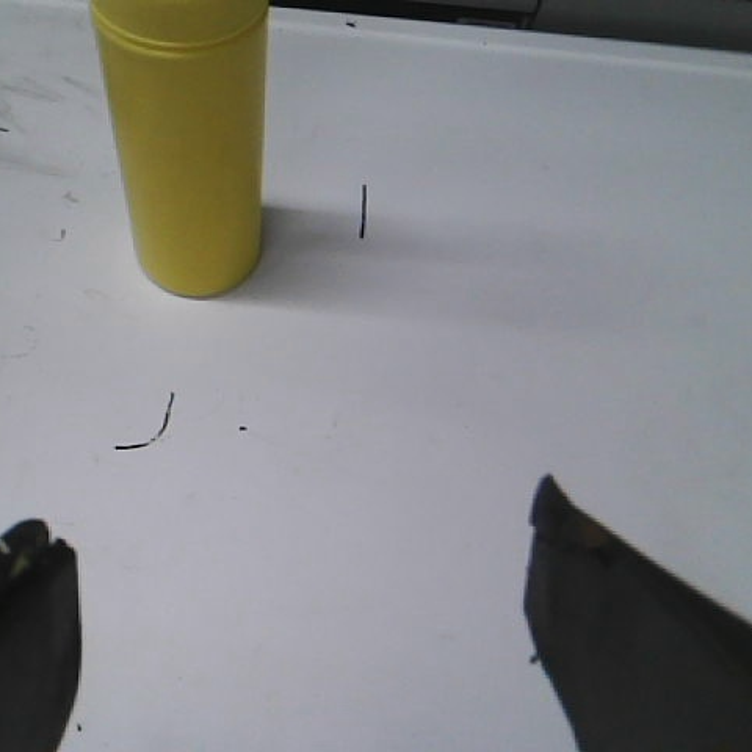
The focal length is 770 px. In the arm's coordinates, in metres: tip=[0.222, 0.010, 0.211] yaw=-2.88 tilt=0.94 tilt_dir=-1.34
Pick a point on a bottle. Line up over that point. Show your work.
Bottle: pixel (184, 61)
Spot straight below the gripper: (286, 748)
Offset right in the picture ≈ -0.033 m
Offset up in the picture ≈ 0.193 m
Picture right, in the arm's axes = (cos(yaw), sin(yaw)) = (cos(-2.88), sin(-2.88)) = (-0.966, -0.259)
Picture up, in the arm's axes = (-sin(yaw), cos(yaw)) = (0.259, -0.966)
Move = offset right · picture right + offset up · picture up = -0.033 · (-0.966, -0.259) + 0.193 · (0.259, -0.966) = (0.082, -0.178) m
New position = tip + move = (0.222, 0.010) + (0.082, -0.178) = (0.304, -0.168) m
Distance to move = √(0.082² + (-0.178)²) = 0.196 m
Lined up to begin with (within 0.02 m)? 0.196 ≥ 0.02, so no
